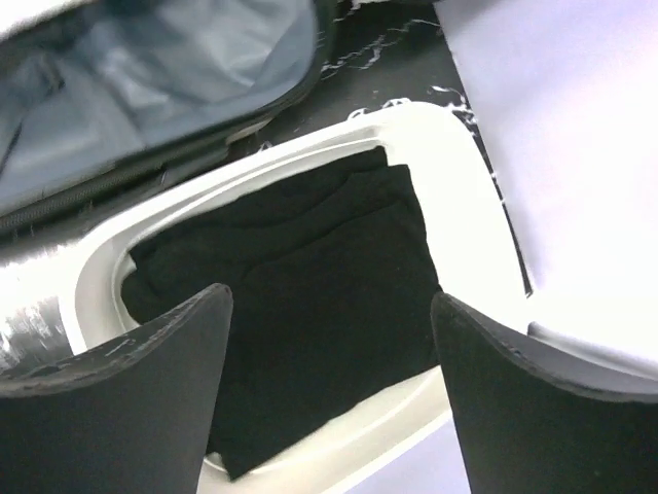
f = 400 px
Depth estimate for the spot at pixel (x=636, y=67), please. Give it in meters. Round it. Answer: about 0.29 meters
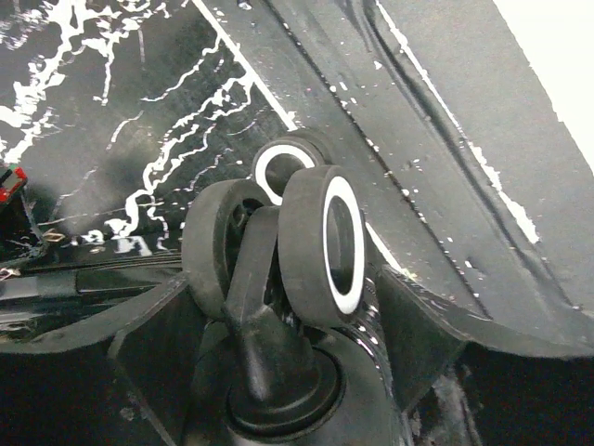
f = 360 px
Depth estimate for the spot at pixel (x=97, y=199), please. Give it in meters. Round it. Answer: about 0.35 meters
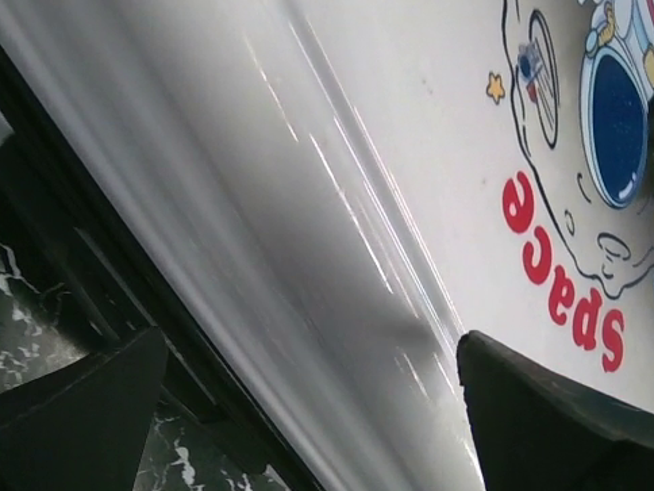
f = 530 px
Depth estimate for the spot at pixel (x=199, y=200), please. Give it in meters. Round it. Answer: about 0.13 meters
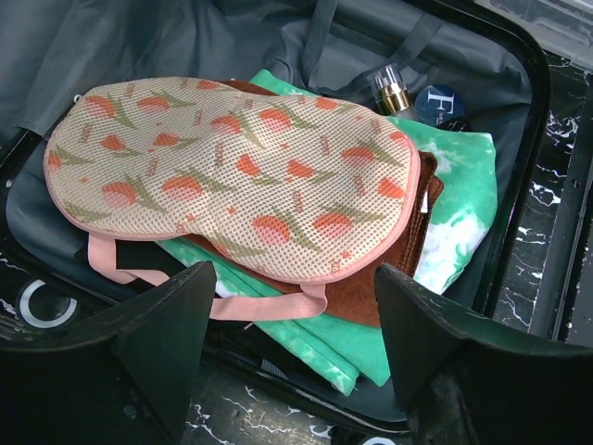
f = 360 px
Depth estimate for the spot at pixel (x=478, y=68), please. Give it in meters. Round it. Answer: about 0.39 meters
